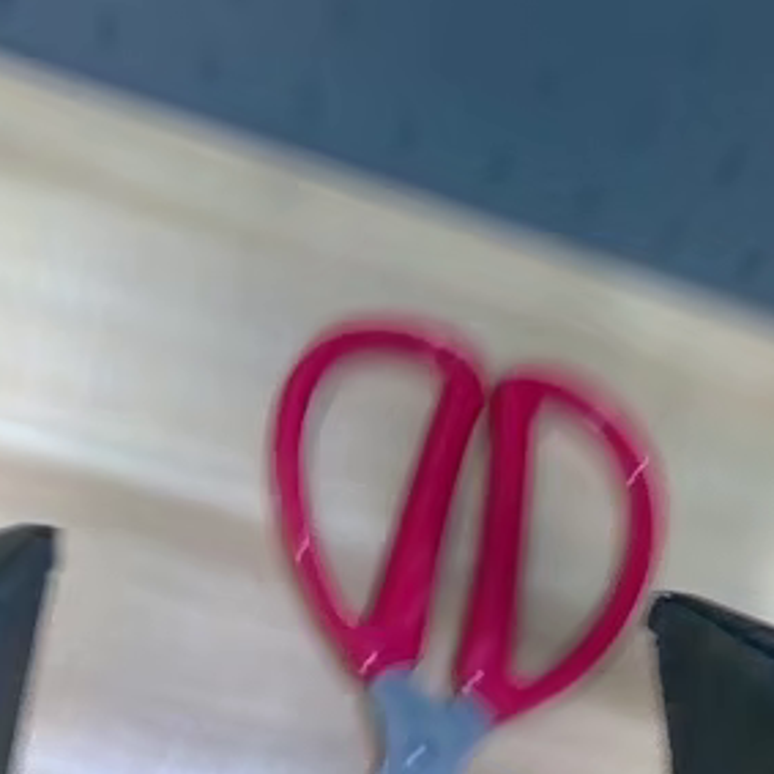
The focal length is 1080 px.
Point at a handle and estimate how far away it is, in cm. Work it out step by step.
Pixel: (373, 641)
Endpoints: (274, 470), (447, 513)
Size in pixels = sqrt((447 - 274)^2 + (513 - 470)^2) = 178 px
True size: about 3.5 cm
Distance from the camera = focal length * true size / size in pixels = 1080 * 3.5 / 178 = 21.2 cm
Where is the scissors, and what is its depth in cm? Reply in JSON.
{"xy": [428, 737], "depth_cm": 19.3}
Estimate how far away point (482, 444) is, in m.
0.230
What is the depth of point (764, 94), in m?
0.235
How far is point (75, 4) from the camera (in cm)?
23.0
